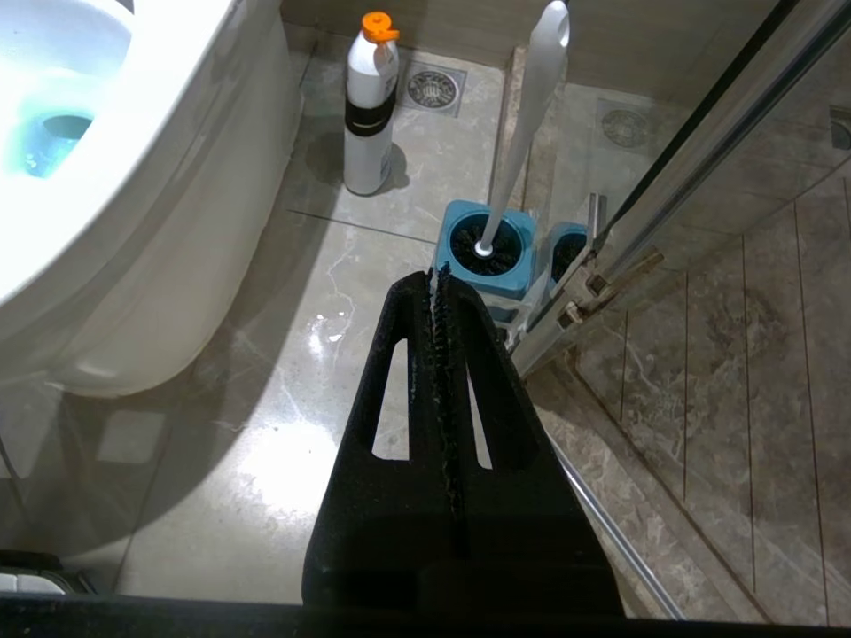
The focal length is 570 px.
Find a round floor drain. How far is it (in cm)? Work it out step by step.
Location: (432, 89)
Edge pixels: (407, 89), (456, 89)
Apparent span = 456 - 407 = 49 px
Physical span ≈ 8.3 cm
Depth = focal length × physical span / apparent span = 570 × 8.3 / 49 = 96.6 cm
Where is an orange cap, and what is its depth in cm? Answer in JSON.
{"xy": [381, 34], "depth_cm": 59.7}
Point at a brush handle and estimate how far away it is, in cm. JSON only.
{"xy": [546, 60], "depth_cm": 39.4}
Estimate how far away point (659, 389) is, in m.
0.719
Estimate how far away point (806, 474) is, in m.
0.696
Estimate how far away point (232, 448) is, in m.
0.691
